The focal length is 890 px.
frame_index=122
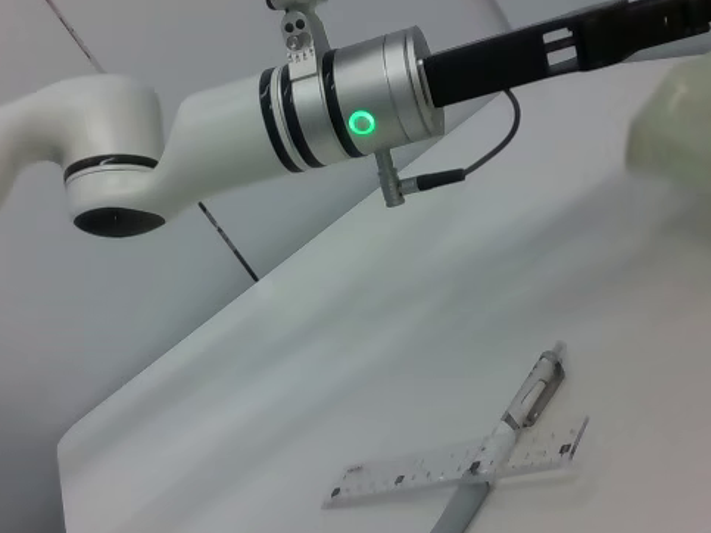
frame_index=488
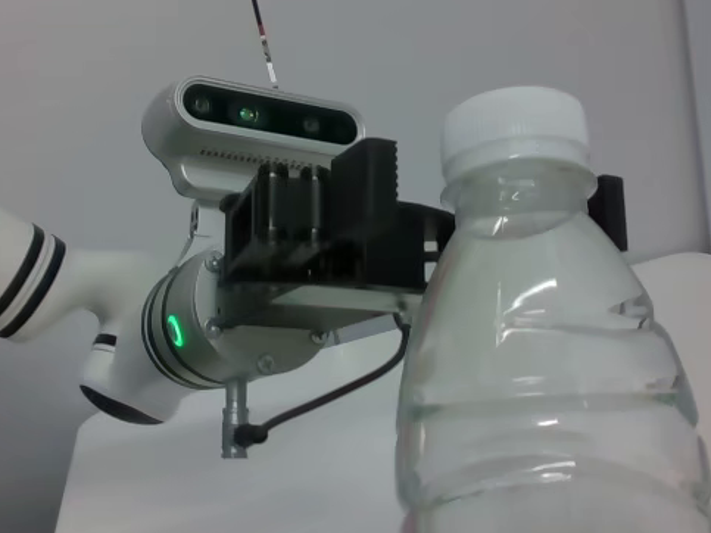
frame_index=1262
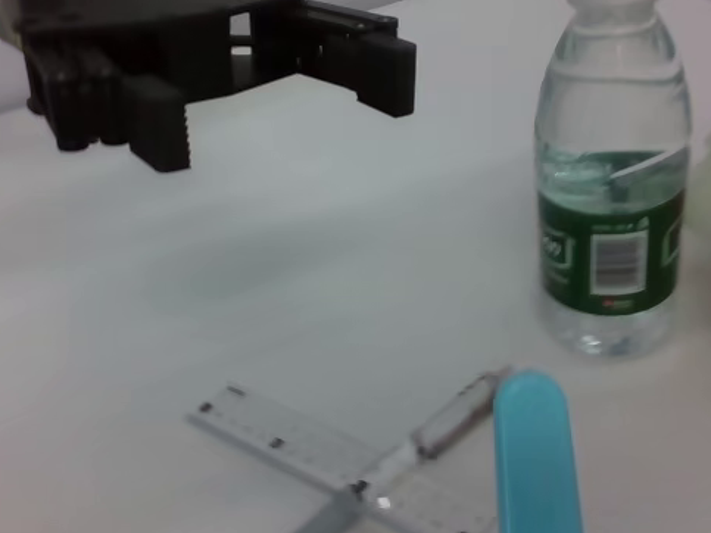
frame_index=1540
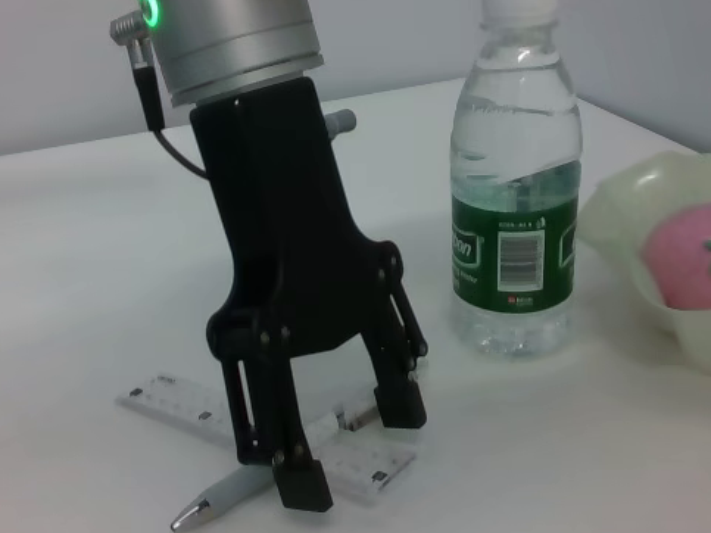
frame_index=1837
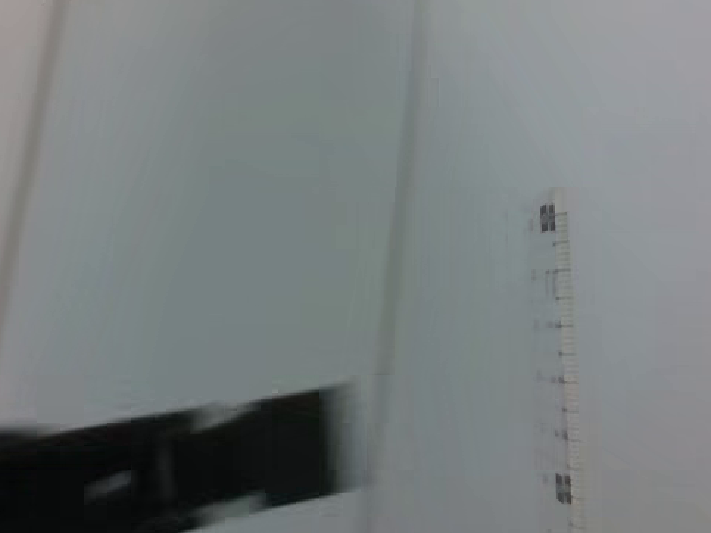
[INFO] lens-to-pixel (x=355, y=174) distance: 596mm
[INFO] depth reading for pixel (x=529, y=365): 488mm
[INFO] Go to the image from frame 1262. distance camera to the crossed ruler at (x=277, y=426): 401mm
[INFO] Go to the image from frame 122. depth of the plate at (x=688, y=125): 522mm
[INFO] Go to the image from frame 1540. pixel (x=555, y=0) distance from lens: 379mm
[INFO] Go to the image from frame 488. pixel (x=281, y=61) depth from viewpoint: 743mm
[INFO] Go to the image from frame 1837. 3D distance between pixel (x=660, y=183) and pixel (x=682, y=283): 57mm
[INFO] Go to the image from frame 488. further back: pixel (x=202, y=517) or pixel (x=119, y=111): pixel (x=119, y=111)
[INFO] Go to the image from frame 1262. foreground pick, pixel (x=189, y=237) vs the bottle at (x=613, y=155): the bottle at (x=613, y=155)
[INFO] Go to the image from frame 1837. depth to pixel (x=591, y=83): 516mm
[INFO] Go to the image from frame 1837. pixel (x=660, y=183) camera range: 476mm
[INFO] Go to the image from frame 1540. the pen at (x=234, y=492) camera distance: 356mm
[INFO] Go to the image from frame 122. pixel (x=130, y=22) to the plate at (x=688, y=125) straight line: 502mm
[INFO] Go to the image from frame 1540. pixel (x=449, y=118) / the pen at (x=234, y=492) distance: 494mm
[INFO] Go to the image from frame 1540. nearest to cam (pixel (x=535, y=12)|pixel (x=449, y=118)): pixel (x=535, y=12)
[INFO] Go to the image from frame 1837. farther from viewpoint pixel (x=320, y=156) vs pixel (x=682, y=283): pixel (x=320, y=156)
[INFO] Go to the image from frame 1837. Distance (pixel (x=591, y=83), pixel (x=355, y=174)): 162mm
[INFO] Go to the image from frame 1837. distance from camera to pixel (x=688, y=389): 433mm
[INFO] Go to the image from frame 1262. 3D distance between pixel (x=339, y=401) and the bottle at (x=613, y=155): 162mm
